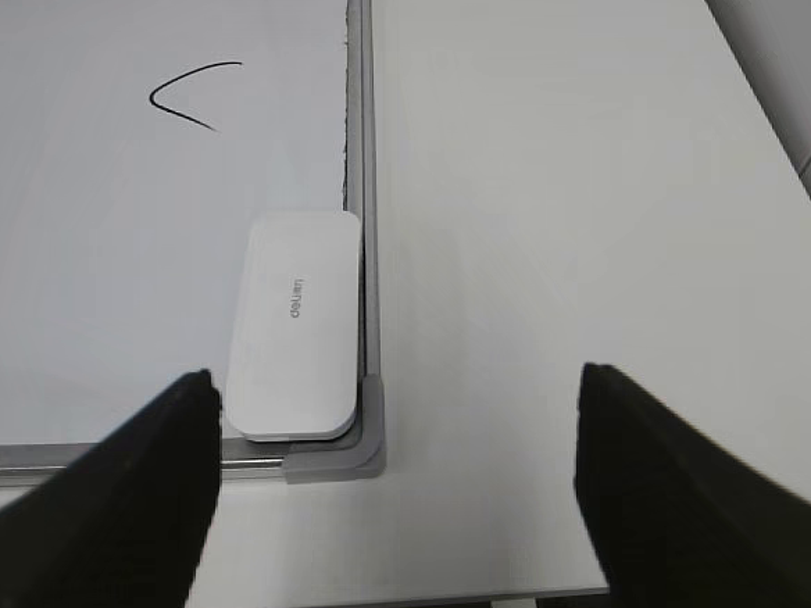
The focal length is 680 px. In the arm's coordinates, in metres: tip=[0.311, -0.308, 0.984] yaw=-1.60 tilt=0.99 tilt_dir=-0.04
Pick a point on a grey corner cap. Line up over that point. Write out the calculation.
Grey corner cap: pixel (350, 443)
Spot straight below the gripper: (381, 586)
Error right in the picture ≈ -0.015 m
Error up in the picture ≈ 0.059 m
Picture right, in the arm's axes = (cos(yaw), sin(yaw)) = (cos(-1.60), sin(-1.60)) = (-0.029, -1.000)
Picture up, in the arm's axes = (-sin(yaw), cos(yaw)) = (1.000, -0.029)
Move = error right * picture right + error up * picture up = -0.015 * (-0.029, -1.000) + 0.059 * (1.000, -0.029) = (0.059, 0.013) m
New position = tip + move = (0.311, -0.308) + (0.059, 0.013) = (0.370, -0.295) m
Distance to move = sqrt(0.059^2 + 0.013^2) = 0.060 m
Lined up to begin with (within 0.02 m)? 0.060 >= 0.02, so no
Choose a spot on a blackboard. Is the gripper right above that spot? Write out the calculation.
Blackboard: pixel (93, 242)
Spot straight below the gripper: (381, 586)
Error right in the picture ≈ -0.167 m
Error up in the picture ≈ 0.186 m
Picture right, in the arm's axes = (cos(yaw), sin(yaw)) = (cos(-1.60), sin(-1.60)) = (-0.029, -1.000)
Picture up, in the arm's axes = (-sin(yaw), cos(yaw)) = (1.000, -0.029)
Move = error right * picture right + error up * picture up = -0.167 * (-0.029, -1.000) + 0.186 * (1.000, -0.029) = (0.191, 0.162) m
New position = tip + move = (0.311, -0.308) + (0.191, 0.162) = (0.502, -0.146) m
Distance to move = sqrt(0.191^2 + 0.162^2) = 0.250 m
Lined up (within 0.02 m)? 0.250 >= 0.02, so no
